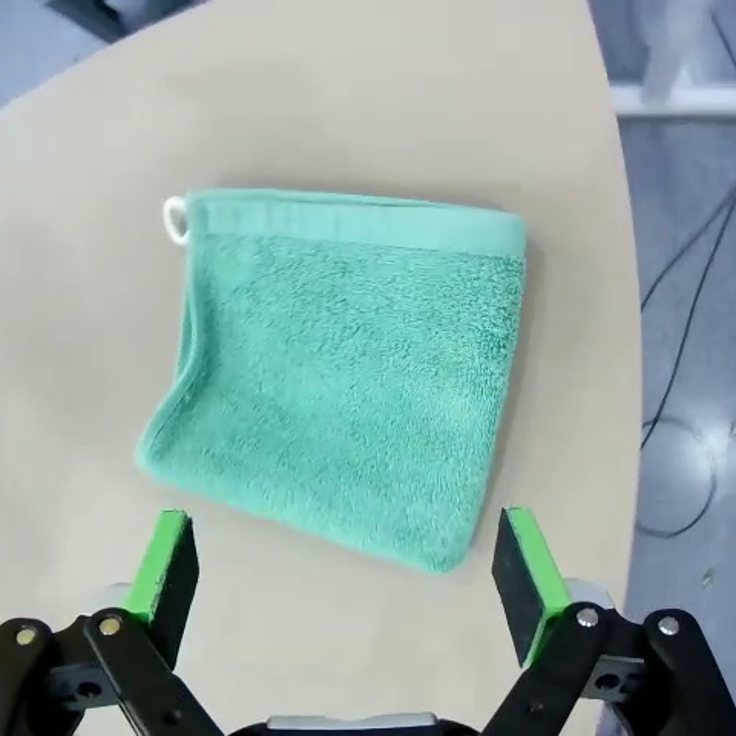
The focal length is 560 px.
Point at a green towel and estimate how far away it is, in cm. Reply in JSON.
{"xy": [333, 405], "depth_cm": 27.3}
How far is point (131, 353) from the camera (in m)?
0.35
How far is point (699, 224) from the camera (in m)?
0.89
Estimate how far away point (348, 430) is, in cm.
26.7
